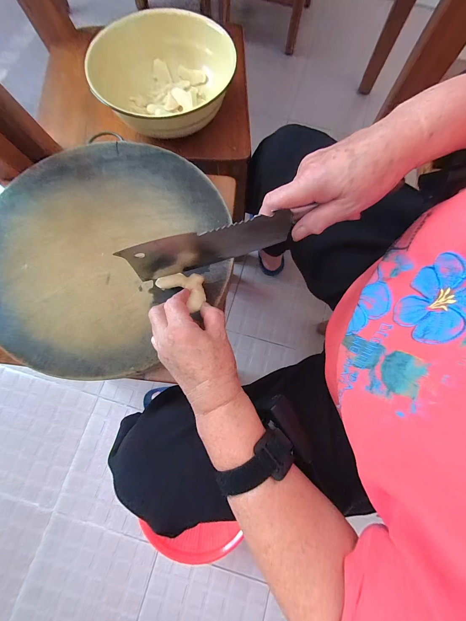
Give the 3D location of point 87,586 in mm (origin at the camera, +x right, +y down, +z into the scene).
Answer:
(-357, 677, 608)

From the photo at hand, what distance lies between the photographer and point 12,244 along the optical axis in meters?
0.351

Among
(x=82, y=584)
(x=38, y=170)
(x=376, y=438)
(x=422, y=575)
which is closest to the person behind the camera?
(x=422, y=575)

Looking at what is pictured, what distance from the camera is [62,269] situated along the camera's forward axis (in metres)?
0.345

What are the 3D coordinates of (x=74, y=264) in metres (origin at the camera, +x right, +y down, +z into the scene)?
(-0.222, -0.064, 0.347)

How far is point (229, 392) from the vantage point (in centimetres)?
24.0

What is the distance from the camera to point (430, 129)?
0.649 feet

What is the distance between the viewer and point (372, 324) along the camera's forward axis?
0.250 m

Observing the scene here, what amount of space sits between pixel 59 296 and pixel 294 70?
1508mm

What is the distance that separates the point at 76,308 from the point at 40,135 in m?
0.319

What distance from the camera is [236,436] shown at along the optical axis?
22.5 cm

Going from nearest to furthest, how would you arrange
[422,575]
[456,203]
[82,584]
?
[422,575] < [456,203] < [82,584]

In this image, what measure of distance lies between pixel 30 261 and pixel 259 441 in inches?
14.90

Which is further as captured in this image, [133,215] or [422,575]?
[133,215]

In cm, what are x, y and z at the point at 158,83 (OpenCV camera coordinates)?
(-14.5, -44.2, 48.3)

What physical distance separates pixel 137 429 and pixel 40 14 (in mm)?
783

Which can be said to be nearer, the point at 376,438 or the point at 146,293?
the point at 376,438

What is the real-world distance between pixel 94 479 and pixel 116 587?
251mm

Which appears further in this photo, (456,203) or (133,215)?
(133,215)

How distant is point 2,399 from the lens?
718mm

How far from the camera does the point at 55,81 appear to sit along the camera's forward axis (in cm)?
49.1

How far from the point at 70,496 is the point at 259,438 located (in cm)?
73.2

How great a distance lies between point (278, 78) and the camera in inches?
46.71
